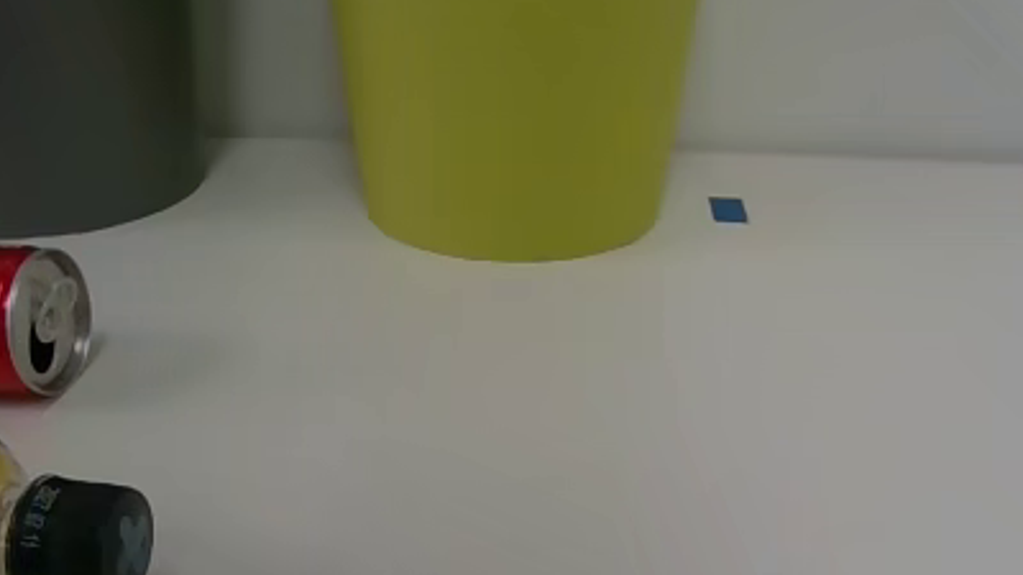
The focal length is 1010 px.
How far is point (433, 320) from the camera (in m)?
0.425
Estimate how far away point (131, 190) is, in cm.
50.0
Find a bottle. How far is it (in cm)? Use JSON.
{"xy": [8, 535], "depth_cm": 23.2}
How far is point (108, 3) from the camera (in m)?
0.450
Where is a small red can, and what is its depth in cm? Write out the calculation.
Position in the image: (11, 318)
Edges: (25, 246), (25, 394)
Size in pixels = 394 - 246 = 148 px
Real size ≈ 5.1 cm
Distance from the camera = focal length × real size / size in pixels = 1010 × 5.1 / 148 = 34.8 cm
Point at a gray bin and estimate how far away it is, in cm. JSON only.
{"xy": [75, 57], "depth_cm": 45.1}
